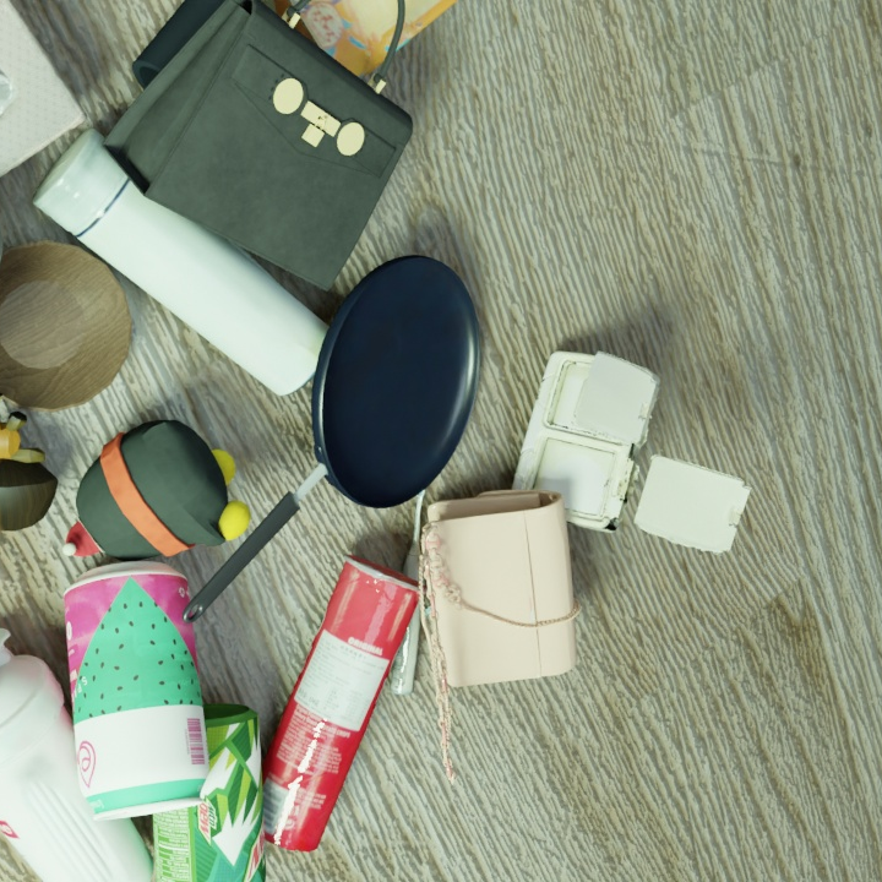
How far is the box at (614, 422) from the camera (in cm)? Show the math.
Edge pixels: (528, 423), (750, 491)
Physical size parallel to the image plane ≈ 18.6 cm
Size in the image = √((750 − 528)² + (491 − 423)²) = 232 px
Focal length ≈ 1120 px
Distance from the camera = focal length × physical size / size in the image = 1120 × 18.6 / 232 = 89.8 cm
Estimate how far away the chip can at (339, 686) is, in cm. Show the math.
Edge pixels: (386, 570), (275, 845)
Physical size parallel to the image plane ≈ 23.9 cm
Size in the image = √((386 − 275)² + (845 − 570)²) = 297 px
Distance from the camera = focal length × physical size / size in the image = 1120 × 23.9 / 297 = 90.1 cm
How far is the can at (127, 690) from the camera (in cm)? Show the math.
Edge pixels: (122, 562), (146, 815)
Physical size parallel to the image plane ≈ 17.8 cm
Size in the image = √((146 − 122)² + (815 − 562)²) = 254 px
Distance from the camera = focal length × physical size / size in the image = 1120 × 17.8 / 254 = 78.5 cm
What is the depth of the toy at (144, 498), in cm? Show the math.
Edge pixels: (76, 508), (248, 508)
Physical size parallel to the image plane ≈ 12.3 cm
Size in the image = 248 − 76 = 172 px
Distance from the camera = focal length × physical size / size in the image = 1120 × 12.3 / 172 = 80.1 cm
